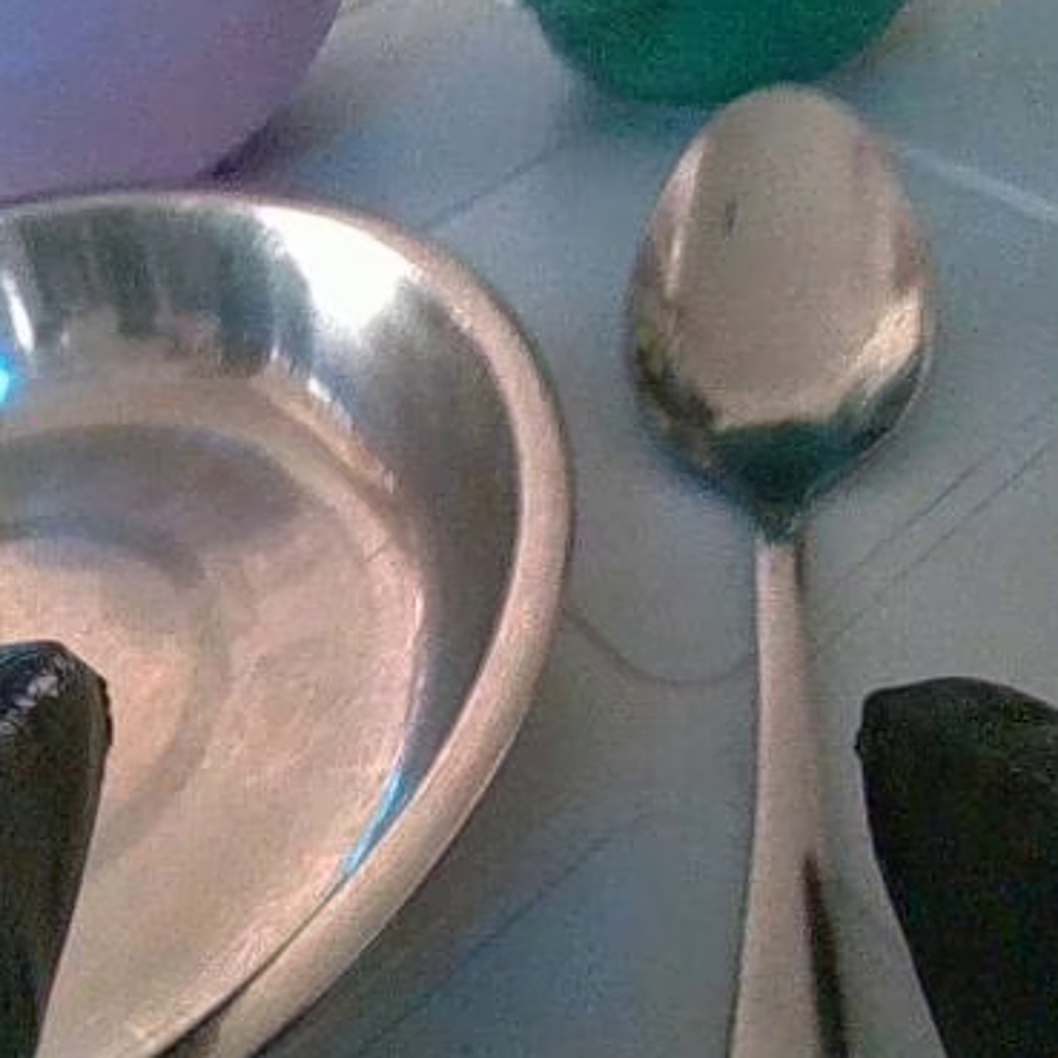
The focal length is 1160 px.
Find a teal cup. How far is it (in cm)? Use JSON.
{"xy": [715, 21], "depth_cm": 20.0}
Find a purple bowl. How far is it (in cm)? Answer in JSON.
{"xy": [1, 67], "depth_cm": 18.7}
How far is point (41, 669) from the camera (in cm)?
9.1
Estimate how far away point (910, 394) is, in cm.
14.9
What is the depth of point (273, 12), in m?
0.205
